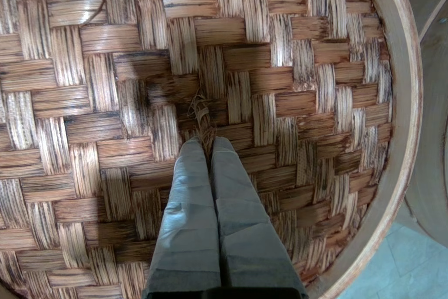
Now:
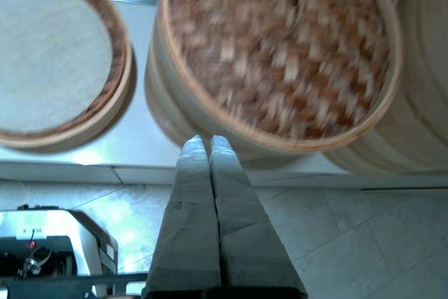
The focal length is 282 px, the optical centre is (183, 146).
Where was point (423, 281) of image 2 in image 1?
hidden
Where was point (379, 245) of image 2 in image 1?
hidden
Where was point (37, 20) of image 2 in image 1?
out of view
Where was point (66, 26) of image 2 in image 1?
out of view
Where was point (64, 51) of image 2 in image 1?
out of view
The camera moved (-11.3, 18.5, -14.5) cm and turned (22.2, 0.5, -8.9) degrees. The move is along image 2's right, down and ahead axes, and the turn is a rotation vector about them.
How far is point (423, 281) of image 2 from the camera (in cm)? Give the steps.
Same point in image 1: hidden, so can't triangulate
Depth ≈ 158.7 cm
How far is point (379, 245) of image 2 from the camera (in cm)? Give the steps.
Same point in image 1: hidden, so can't triangulate
Depth ≈ 157.0 cm
